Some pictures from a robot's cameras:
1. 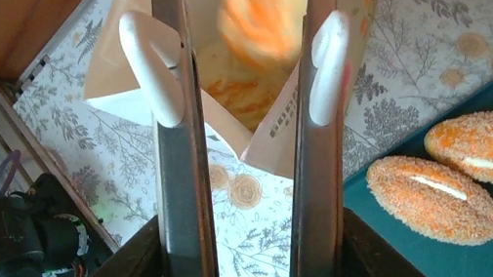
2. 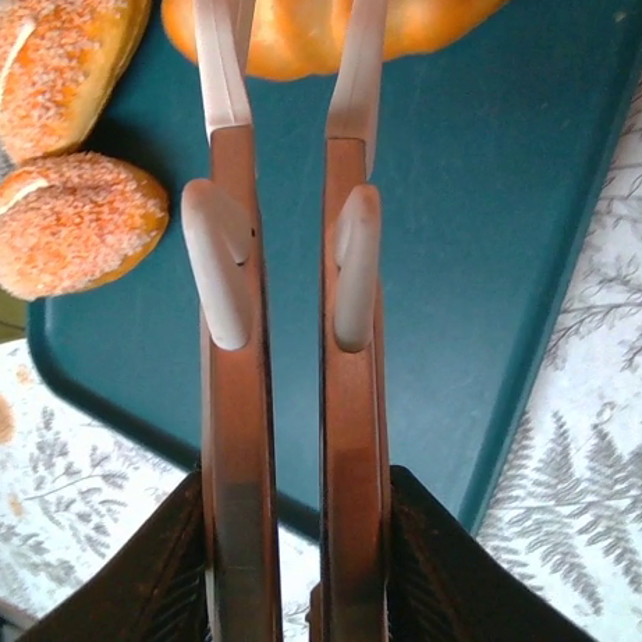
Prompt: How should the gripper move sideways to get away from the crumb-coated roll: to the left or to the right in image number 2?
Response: right

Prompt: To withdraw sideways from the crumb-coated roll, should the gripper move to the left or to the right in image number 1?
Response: left

